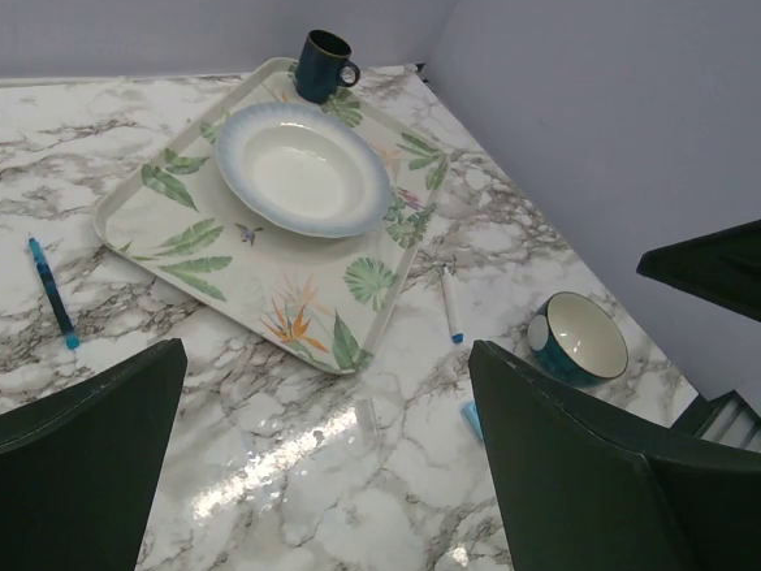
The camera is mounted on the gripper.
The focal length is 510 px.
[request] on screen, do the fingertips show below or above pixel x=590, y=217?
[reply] below
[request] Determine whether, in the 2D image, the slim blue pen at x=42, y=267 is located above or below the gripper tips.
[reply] above
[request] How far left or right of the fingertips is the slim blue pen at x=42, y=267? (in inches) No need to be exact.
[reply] 10 inches to the left
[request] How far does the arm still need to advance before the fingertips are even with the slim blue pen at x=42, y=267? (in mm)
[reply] 218 millimeters
